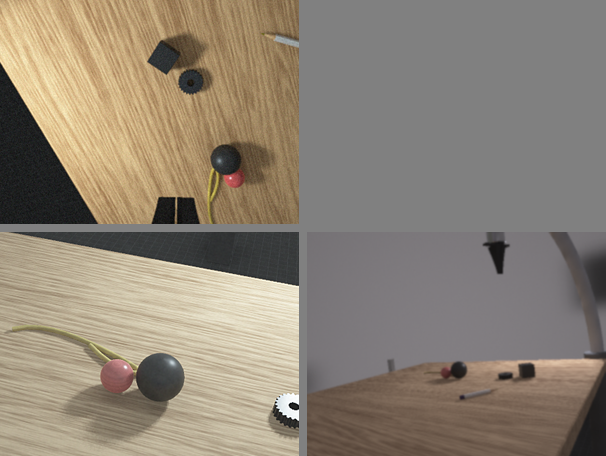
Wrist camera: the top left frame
> What move in the gripper's own frame would carry the fingertips to the block?
2.3cm left, 3.6cm up, 26.8cm forward
> Quick sanity check: is the ball seen at (225, 159) closer than 10cm to the end effector tips?
no
